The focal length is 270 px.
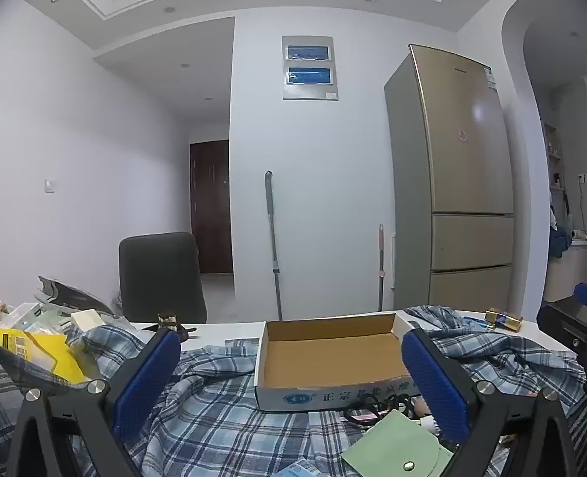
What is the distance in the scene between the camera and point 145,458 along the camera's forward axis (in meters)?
0.146

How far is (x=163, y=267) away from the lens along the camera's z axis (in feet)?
3.353

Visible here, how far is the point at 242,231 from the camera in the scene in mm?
1513

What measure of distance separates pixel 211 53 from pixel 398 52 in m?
1.586

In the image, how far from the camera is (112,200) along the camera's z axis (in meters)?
2.020

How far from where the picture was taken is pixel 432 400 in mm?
72

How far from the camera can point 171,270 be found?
104.2cm

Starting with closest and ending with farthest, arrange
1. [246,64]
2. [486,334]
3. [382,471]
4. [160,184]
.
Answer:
[382,471], [486,334], [246,64], [160,184]

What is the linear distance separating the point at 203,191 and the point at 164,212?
102.1cm

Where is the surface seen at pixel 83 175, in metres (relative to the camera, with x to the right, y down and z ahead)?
(-1.660, -0.526, 1.588)

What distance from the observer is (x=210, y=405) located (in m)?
0.275

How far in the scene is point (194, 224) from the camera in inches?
162.51

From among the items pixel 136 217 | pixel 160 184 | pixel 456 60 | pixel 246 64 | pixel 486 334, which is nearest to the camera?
pixel 486 334

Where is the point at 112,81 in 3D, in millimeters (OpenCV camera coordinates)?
(-1693, -1514, 1756)

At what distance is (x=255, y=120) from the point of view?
1.464m

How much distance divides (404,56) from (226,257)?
11.940ft

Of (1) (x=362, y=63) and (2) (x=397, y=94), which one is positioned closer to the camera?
(2) (x=397, y=94)

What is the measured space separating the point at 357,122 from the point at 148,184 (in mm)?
2422

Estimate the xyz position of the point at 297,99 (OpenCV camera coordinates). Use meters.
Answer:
(0.026, -0.842, 1.454)

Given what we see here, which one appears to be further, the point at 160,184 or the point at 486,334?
the point at 160,184

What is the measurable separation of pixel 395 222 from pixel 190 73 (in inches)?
95.77

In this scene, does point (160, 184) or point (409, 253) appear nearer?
point (409, 253)

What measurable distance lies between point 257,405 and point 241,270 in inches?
50.76
